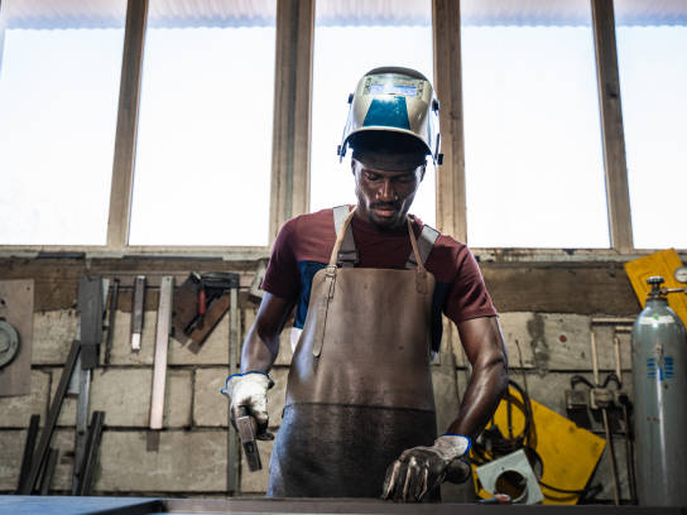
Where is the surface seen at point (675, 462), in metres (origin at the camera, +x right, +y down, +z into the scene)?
(1.50, 0.93, 2.78)

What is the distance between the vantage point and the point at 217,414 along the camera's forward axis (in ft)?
10.4

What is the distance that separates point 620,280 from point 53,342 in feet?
10.2

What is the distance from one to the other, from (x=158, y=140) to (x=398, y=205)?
2.21m

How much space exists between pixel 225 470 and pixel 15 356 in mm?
1285

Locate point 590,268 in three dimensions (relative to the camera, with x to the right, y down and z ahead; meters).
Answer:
(1.37, 0.06, 3.40)

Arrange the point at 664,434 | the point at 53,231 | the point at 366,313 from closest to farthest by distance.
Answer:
the point at 366,313, the point at 664,434, the point at 53,231

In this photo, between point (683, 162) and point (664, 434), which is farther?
point (683, 162)

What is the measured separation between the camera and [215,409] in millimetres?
3179

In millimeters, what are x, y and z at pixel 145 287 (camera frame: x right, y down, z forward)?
(-1074, 161, 3297)

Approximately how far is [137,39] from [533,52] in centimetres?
250

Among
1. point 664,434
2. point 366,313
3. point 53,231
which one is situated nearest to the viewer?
point 366,313

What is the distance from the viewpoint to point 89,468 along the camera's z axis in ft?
9.97

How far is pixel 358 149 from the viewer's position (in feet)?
6.60

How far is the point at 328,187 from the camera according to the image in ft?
12.0

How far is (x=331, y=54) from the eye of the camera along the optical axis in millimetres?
3847

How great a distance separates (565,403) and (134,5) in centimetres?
350

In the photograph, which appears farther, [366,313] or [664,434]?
[664,434]

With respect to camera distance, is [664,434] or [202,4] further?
[202,4]

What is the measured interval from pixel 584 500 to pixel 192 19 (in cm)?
361

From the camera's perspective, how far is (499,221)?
358cm

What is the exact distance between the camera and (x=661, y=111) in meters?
3.74

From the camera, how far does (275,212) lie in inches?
140
